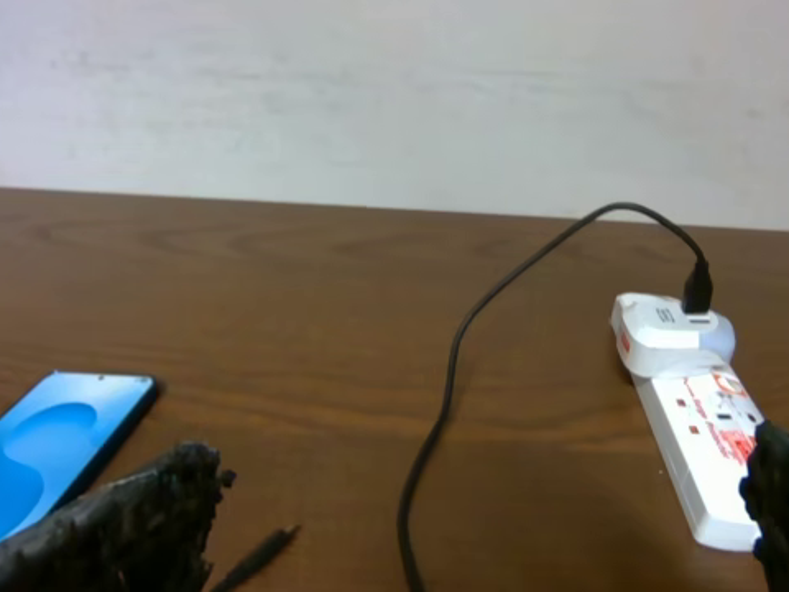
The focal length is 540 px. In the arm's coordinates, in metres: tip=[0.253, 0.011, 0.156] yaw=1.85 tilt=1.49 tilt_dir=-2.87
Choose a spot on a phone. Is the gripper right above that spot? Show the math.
Phone: at (35, 459)
Spot straight below the gripper: below the picture
Gap right in the picture ≈ -0.223 m
Gap up in the picture ≈ 0.135 m
Picture right, in the arm's axes = (cos(yaw), sin(yaw)) = (cos(1.85), sin(1.85)) = (-0.276, 0.961)
Picture up, in the arm's axes = (-sin(yaw), cos(yaw)) = (-0.961, -0.276)
Move = gap right × picture right + gap up × picture up = -0.223 × (-0.276, 0.961) + 0.135 × (-0.961, -0.276) = (-0.068, -0.252) m
Goal = tip + move = (0.253, 0.011) + (-0.068, -0.252) = (0.185, -0.241) m
Distance to move = √((-0.068)² + (-0.252)²) = 0.261 m
Lined up (within 0.02 m)? 0.261 ≥ 0.02, so no
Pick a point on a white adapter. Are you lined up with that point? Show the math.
White adapter: at (674, 344)
Spot straight below the gripper: below the picture
Gap right in the picture ≈ 0.137 m
Gap up in the picture ≈ 0.217 m
Picture right, in the arm's axes = (cos(yaw), sin(yaw)) = (cos(1.85), sin(1.85)) = (-0.276, 0.961)
Picture up, in the arm's axes = (-sin(yaw), cos(yaw)) = (-0.961, -0.276)
Move = gap right × picture right + gap up × picture up = 0.137 × (-0.276, 0.961) + 0.217 × (-0.961, -0.276) = (-0.246, 0.072) m
Goal = tip + move = (0.253, 0.011) + (-0.246, 0.072) = (0.007, 0.083) m
Distance to move = √((-0.246)² + 0.072²) = 0.256 m
Lined up (within 0.02 m)? 0.256 ≥ 0.02, so no
